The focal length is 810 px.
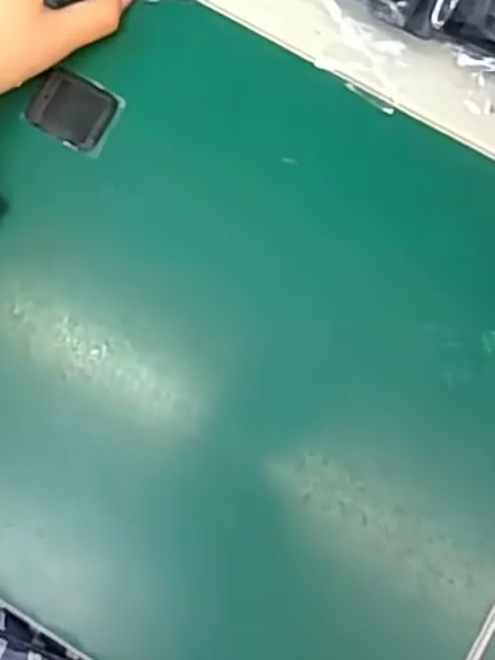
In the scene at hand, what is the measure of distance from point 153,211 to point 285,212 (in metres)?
0.074

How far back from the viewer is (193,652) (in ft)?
1.748

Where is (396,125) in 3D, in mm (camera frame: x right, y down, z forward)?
(75, -104, 414)

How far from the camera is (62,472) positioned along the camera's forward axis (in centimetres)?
55.9

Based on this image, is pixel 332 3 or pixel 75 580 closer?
pixel 332 3

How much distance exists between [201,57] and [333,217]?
0.113 m

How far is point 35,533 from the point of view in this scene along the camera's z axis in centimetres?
55.8

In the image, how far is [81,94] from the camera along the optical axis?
1.360ft

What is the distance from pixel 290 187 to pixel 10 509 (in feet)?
0.973

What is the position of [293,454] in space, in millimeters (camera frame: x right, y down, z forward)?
(27, 76, 506)

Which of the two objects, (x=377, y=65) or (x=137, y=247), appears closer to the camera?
(x=377, y=65)

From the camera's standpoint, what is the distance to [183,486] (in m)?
0.547

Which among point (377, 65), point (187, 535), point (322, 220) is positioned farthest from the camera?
point (187, 535)

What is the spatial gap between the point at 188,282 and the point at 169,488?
0.497 ft

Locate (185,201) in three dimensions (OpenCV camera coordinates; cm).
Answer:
(-3.5, -7.3, 45.5)

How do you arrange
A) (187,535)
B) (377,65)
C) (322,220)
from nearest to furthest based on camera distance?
(377,65) → (322,220) → (187,535)

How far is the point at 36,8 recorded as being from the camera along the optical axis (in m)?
0.364

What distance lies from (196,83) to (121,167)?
0.061 m

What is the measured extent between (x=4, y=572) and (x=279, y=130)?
1.144ft

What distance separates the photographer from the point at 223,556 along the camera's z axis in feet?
1.768

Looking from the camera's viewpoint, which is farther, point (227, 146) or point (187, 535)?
point (187, 535)

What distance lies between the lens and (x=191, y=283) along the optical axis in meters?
0.485

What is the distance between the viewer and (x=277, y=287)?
18.89 inches
